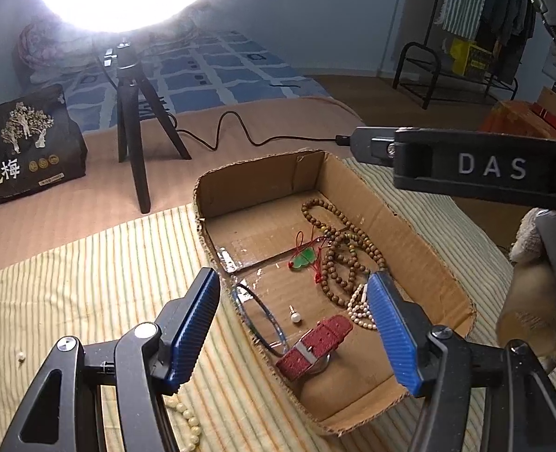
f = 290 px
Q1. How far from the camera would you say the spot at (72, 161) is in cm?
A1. The depth is 32.1cm.

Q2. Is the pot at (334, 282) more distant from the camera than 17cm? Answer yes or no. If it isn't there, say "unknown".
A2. unknown

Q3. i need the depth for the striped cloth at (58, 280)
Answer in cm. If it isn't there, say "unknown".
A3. I'd say 23.4cm.

